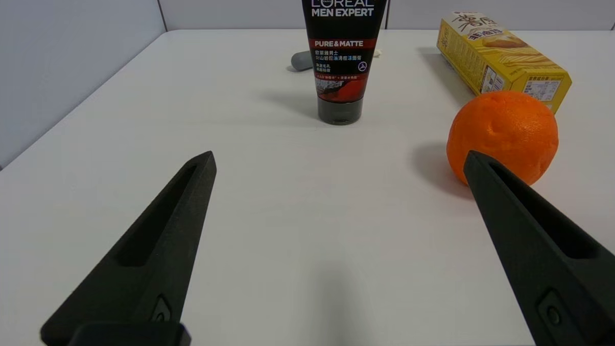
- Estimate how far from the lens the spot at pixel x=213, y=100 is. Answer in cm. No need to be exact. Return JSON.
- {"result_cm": 40}
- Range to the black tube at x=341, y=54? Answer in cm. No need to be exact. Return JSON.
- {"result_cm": 31}
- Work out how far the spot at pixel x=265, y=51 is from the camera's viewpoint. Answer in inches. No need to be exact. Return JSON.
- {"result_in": 20}
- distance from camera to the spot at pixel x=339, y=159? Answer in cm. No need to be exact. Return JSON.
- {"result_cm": 31}
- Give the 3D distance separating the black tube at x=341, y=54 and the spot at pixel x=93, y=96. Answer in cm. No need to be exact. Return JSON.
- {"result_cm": 32}
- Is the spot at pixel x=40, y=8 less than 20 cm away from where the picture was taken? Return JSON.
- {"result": false}
